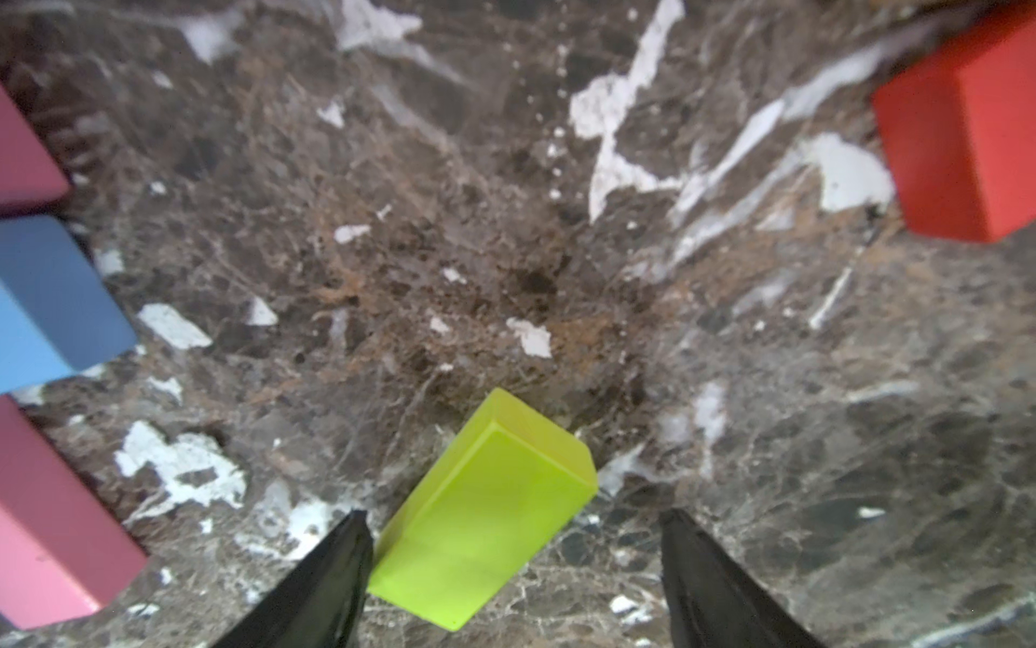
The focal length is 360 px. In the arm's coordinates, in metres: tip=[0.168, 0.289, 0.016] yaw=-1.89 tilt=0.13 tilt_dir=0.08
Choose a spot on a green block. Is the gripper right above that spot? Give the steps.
Green block: pixel (482, 516)
Going straight down, the gripper lands at: (516, 532)
Gap right in the image ≈ -0.007 m
Gap up in the image ≈ 0.012 m
Image right, in the arm's axes = (cos(yaw), sin(yaw)) = (cos(-1.89), sin(-1.89)) = (-0.314, -0.949)
Image up, in the arm's axes = (-sin(yaw), cos(yaw)) = (0.949, -0.314)
Move = gap right × image right + gap up × image up = -0.007 × (-0.314, -0.949) + 0.012 × (0.949, -0.314) = (0.014, 0.003) m
New position = tip + move = (0.168, 0.289) + (0.014, 0.003) = (0.182, 0.292) m
Distance to move = √(0.014² + 0.003²) = 0.014 m
Lined up (within 0.02 m)? 0.014 < 0.02, so yes
